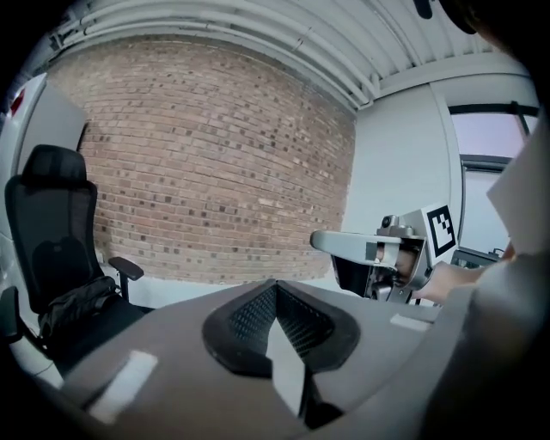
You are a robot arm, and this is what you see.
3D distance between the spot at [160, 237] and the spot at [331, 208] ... 156.5 cm.
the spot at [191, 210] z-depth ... 79.0 cm.
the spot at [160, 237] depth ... 71.8 cm.
